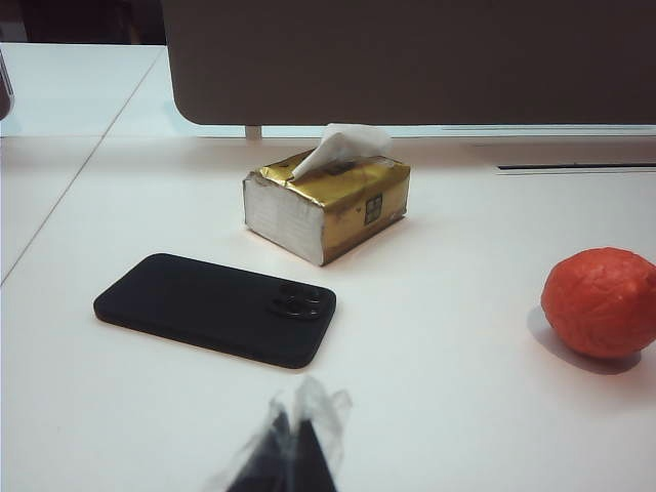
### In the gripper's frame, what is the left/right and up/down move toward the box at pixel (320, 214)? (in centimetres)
left by 0.7 cm, down by 7.8 cm

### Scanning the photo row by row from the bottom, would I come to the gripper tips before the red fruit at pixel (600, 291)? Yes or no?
yes

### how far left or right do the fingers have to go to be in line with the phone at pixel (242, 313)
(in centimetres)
left by 5.9 cm

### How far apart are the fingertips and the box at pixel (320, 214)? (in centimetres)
28.5 cm

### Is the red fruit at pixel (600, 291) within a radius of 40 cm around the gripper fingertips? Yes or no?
yes

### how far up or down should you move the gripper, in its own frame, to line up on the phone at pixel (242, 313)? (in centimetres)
down by 11.9 cm

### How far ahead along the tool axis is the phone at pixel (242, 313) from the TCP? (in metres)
0.198 m

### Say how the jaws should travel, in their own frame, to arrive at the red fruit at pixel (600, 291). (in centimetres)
right by 17.0 cm, down by 8.4 cm, forward by 17.6 cm

